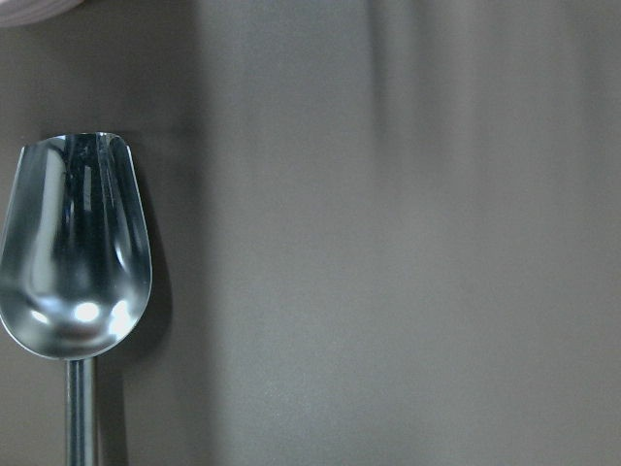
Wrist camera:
From where this photo was taken, how far away is the spot at pixel (254,129)?
[A] 18.4 centimetres [B] 31.4 centimetres
[B]
From where this photo was taken, how far away is the spot at pixel (463,98)?
[A] 49.1 centimetres [B] 76.2 centimetres [C] 31.6 centimetres
[C]
From where this photo was taken, how far away is the spot at pixel (36,315)?
[A] 66.9 centimetres [B] 43.3 centimetres [C] 18.1 centimetres [D] 28.0 centimetres
[D]
From where this photo was taken, how far away is the spot at pixel (364,38)?
[A] 131.0 centimetres [B] 63.8 centimetres [C] 268.7 centimetres [D] 31.1 centimetres
[D]
From where this photo was taken, how far away is the spot at pixel (546,245)?
[A] 9.5 centimetres [B] 5.1 centimetres [C] 32.7 centimetres [D] 17.6 centimetres
[C]
From where this photo was taken, how far away is the spot at pixel (95,24)?
[A] 19.0 centimetres [B] 30.5 centimetres [C] 49.0 centimetres
[B]
Calculate the distance from the spot at pixel (290,160) to the spot at pixel (364,38).
[A] 36.0 centimetres [B] 18.8 centimetres [C] 9.9 centimetres [D] 5.2 centimetres
[C]
